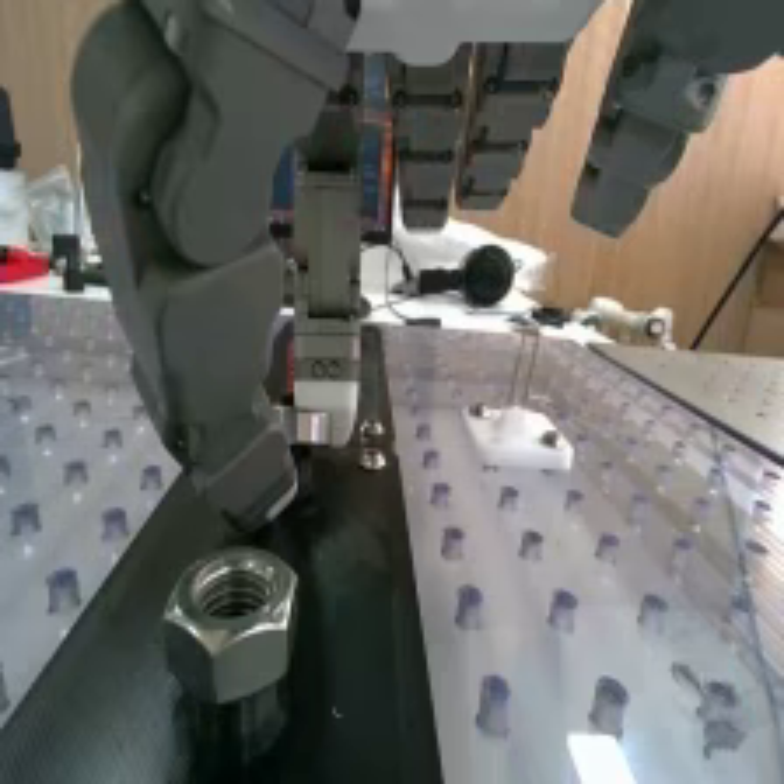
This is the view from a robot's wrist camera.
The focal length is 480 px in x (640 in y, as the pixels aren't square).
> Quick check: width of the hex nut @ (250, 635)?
Around 1.8 cm across.
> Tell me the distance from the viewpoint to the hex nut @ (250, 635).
That's 6.9 cm.
